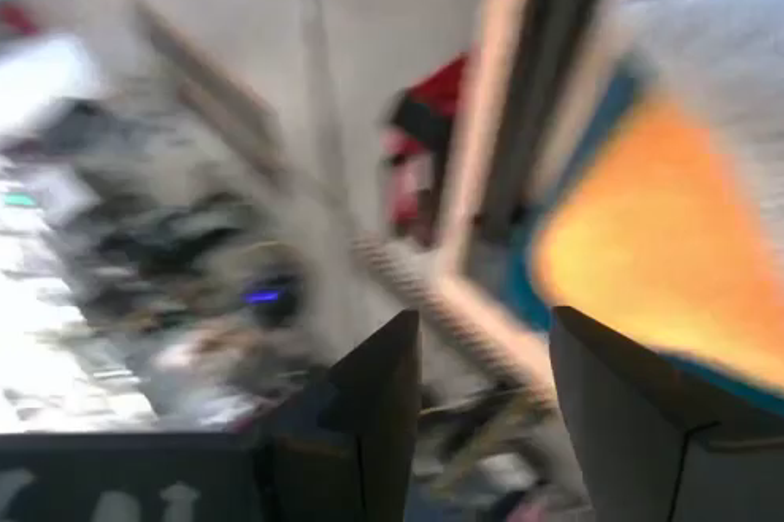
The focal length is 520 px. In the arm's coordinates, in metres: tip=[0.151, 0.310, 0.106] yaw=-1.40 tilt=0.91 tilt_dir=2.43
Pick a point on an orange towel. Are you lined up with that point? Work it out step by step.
Orange towel: at (668, 253)
Spot straight below the gripper: (627, 195)
Offset right in the picture ≈ 0.016 m
Offset up in the picture ≈ -0.010 m
Picture right, in the arm's axes = (cos(yaw), sin(yaw)) = (cos(-1.40), sin(-1.40)) = (0.170, -0.985)
Picture up, in the arm's axes = (-sin(yaw), cos(yaw)) = (0.985, 0.170)
Move = offset right × picture right + offset up × picture up = 0.016 × (0.170, -0.985) + (-0.010) × (0.985, 0.170) = (-0.007, -0.017) m
Target = tip + move = (0.151, 0.310) + (-0.007, -0.017) = (0.144, 0.293) m
Distance to move = √((-0.007)² + (-0.017)²) = 0.018 m
Lined up (within 0.02 m)? 0.018 < 0.02, so yes
